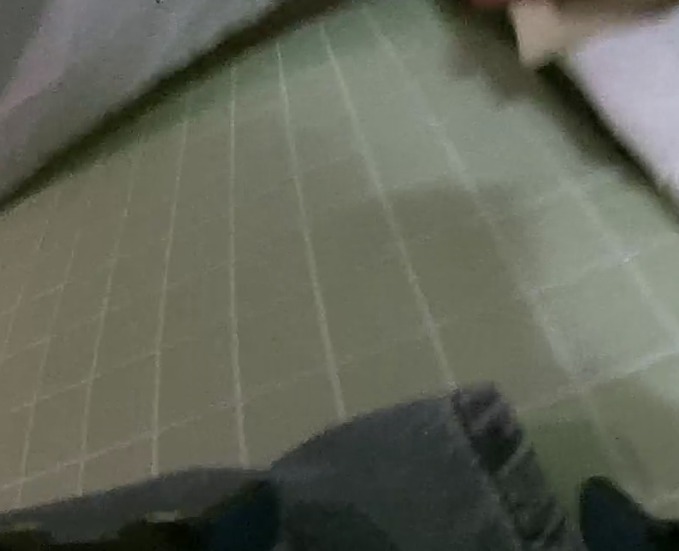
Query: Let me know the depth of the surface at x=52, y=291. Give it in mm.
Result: about 348 millimetres
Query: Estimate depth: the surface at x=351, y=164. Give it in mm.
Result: about 325 millimetres
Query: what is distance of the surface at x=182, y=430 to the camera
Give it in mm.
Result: about 234 millimetres
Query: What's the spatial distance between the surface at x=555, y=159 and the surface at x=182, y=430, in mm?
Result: about 198 millimetres
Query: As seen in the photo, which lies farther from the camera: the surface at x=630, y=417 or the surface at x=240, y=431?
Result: the surface at x=240, y=431
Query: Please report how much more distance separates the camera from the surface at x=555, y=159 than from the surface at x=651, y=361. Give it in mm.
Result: about 91 millimetres
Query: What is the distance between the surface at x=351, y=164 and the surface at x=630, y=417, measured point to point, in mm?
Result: about 199 millimetres
